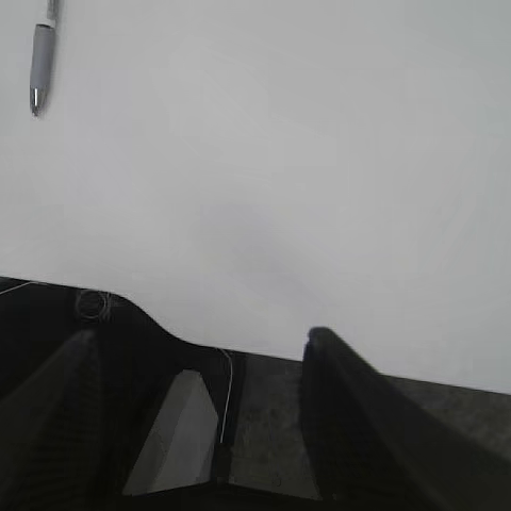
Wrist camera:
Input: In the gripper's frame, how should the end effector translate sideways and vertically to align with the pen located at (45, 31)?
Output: 8.9 cm left and 5.3 cm up
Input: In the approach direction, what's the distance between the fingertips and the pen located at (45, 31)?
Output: Approximately 25.3 cm
